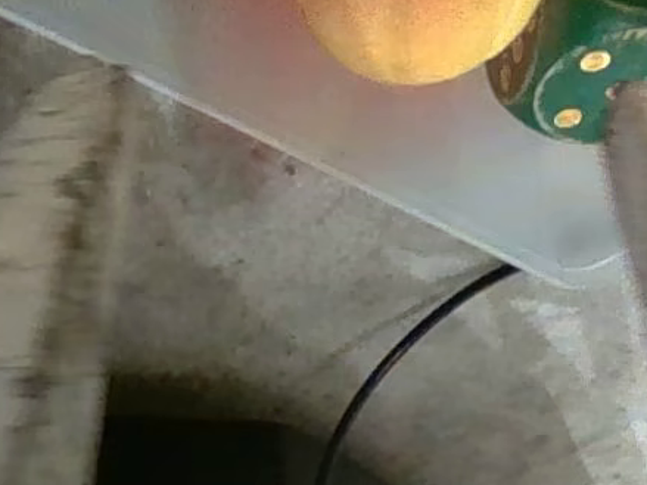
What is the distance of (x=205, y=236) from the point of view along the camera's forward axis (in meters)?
0.383

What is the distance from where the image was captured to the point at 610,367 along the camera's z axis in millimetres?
537

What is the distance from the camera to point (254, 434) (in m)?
0.463

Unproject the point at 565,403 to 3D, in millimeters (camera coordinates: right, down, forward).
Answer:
(139, 93, 566)

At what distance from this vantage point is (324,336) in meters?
0.461

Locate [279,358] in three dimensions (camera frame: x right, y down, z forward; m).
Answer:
(-0.023, 0.057, 0.476)

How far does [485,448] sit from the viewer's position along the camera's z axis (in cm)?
60.2

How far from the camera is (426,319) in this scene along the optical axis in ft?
1.496

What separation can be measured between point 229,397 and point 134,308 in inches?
4.00

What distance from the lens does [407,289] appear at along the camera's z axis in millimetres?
435

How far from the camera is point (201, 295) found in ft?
1.375

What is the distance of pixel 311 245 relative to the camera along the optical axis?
396mm

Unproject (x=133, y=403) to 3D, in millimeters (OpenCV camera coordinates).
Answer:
(-100, 83, 498)

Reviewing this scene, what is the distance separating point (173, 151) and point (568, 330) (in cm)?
24.9
